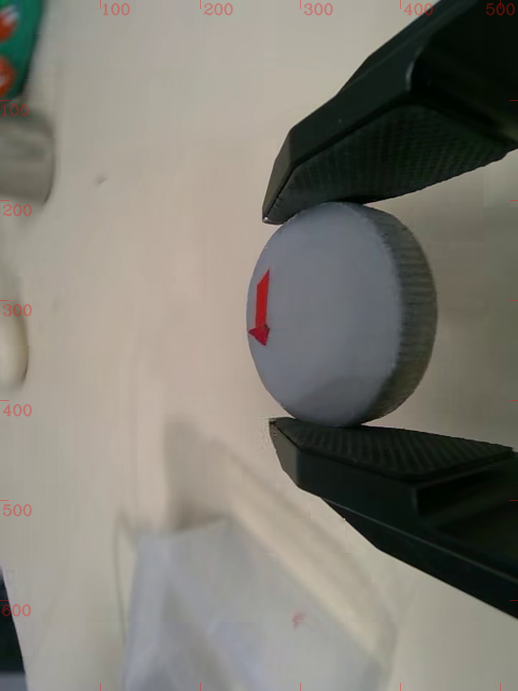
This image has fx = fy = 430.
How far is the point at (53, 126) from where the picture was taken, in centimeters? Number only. 35.6
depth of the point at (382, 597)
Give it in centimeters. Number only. 15.2
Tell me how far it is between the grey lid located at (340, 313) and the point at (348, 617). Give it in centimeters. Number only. 14.1
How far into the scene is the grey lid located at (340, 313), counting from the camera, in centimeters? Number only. 8.1
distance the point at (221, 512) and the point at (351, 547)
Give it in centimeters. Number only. 8.1
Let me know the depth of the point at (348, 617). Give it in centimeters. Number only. 16.5
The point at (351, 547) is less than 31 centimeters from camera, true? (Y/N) Y
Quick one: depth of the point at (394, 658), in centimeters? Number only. 15.0
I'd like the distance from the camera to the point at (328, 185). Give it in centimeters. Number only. 8.0
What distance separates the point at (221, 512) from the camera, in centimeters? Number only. 22.1
